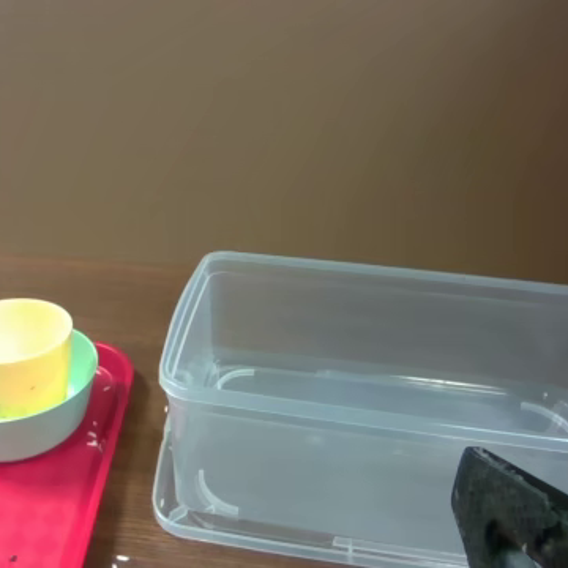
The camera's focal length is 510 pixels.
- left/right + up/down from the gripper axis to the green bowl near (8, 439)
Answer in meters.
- 0.122 m left, then 0.143 m down
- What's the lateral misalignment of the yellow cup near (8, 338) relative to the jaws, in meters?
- 0.130 m left
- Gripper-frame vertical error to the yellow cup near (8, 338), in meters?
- 0.098 m down
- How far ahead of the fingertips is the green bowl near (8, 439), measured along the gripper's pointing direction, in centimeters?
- 16.8 cm
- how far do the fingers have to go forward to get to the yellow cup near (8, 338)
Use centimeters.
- 21.2 cm
